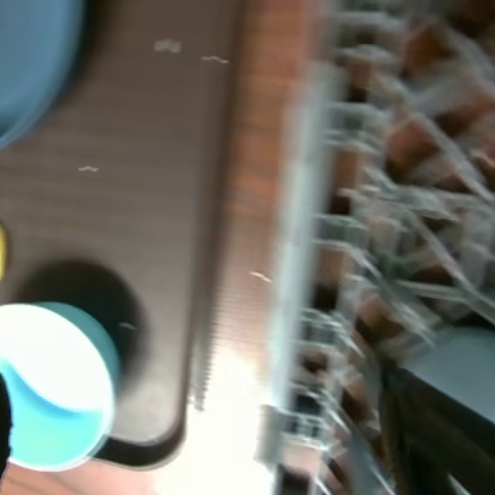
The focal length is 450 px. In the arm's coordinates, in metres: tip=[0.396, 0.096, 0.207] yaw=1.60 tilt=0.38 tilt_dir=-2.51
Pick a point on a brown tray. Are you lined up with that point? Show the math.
Brown tray: at (99, 190)
Spot straight below the gripper: (257, 263)
Offset right in the image ≈ -0.113 m
Offset up in the image ≈ 0.047 m
Image right, in the arm's axes = (cos(yaw), sin(yaw)) = (cos(1.60), sin(1.60)) = (-0.029, 1.000)
Image up, in the arm's axes = (-sin(yaw), cos(yaw)) = (-1.000, -0.029)
Move = offset right * image right + offset up * image up = -0.113 * (-0.029, 1.000) + 0.047 * (-1.000, -0.029) = (-0.044, -0.114) m
New position = tip + move = (0.396, 0.096) + (-0.044, -0.114) = (0.352, -0.018) m
Distance to move = sqrt((-0.044)^2 + (-0.114)^2) = 0.122 m
Lined up (within 0.02 m)? 0.122 >= 0.02, so no
